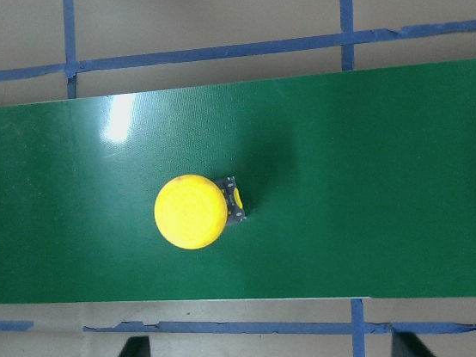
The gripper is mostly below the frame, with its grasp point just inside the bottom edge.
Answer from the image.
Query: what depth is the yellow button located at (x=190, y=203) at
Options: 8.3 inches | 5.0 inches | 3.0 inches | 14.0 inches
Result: 8.3 inches
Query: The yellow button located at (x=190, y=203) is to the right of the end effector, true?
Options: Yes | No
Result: No
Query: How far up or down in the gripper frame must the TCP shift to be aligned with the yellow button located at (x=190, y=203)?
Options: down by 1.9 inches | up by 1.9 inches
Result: up by 1.9 inches
